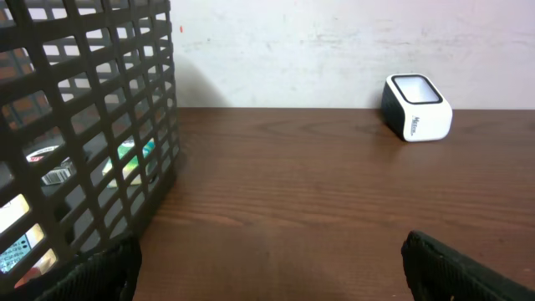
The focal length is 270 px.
fingertips to the grey basket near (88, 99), forward component along the gripper's pointing direction only? Give it in cm. Round it.

Approx. 12 cm.

Find how much the grey basket is above or below the end effector axis, per the wrist camera. Give it in cm. Round it.

2 cm up.

Should you shift left or right to be lined up with the grey basket?

Left.

